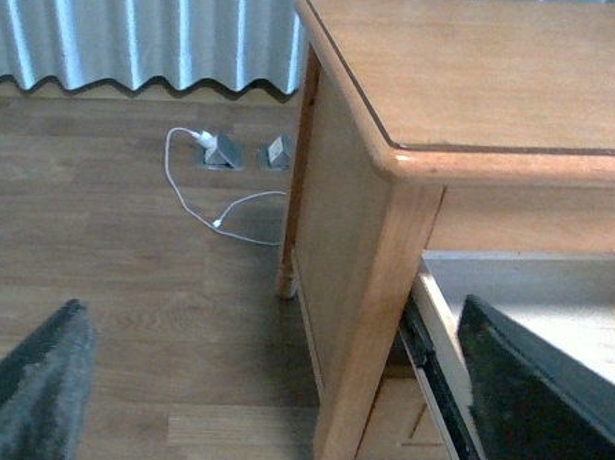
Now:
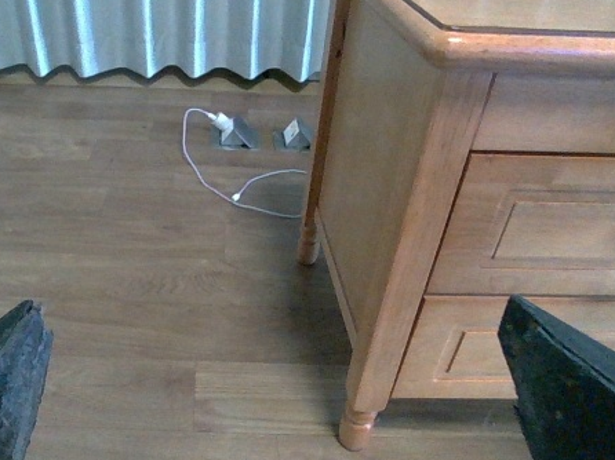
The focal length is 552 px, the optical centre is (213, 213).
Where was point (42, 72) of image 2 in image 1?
[27, 84]
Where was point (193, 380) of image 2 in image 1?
[166, 425]
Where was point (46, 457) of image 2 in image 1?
out of view
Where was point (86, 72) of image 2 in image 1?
[71, 84]
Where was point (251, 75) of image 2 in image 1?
[237, 86]
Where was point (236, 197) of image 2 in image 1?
[217, 223]
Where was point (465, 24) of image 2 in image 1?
[414, 140]
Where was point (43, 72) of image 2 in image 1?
[28, 84]
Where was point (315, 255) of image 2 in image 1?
[292, 290]
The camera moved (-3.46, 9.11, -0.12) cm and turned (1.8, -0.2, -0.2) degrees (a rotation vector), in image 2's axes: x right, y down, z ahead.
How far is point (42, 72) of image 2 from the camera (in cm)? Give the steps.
In image 1: (27, 84)
Lens distortion: small
Without the rotation = (27, 84) rotated by (-1.8, 0.2, 0.2) degrees = (31, 102)
Disparity in y = 102 - 72 = 30 px
Pixels from centre = 102 - 213 = -111 px
Depth = (focal length * move down - pixels from centre * move ahead) / disparity = (552 * 9.11 - (-111) * (-0.12)) / 30 = (5028.72 - 13.32) / 30 = 5015.4 / 30 = 167.2 cm
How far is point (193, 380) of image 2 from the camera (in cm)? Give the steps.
In image 1: (166, 425)
Lens distortion: small
Without the rotation = (166, 425) rotated by (-1.8, 0.2, 0.2) degrees = (167, 445)
Disparity in y = 445 - 380 = 65 px
Pixels from centre = 445 - 213 = 232 px
Depth = (focal length * move down - pixels from centre * move ahead) / disparity = (552 * 9.11 - 232 * (-0.12)) / 65 = (5028.72 - (-27.84)) / 65 = 5056.56 / 65 = 77.8 cm
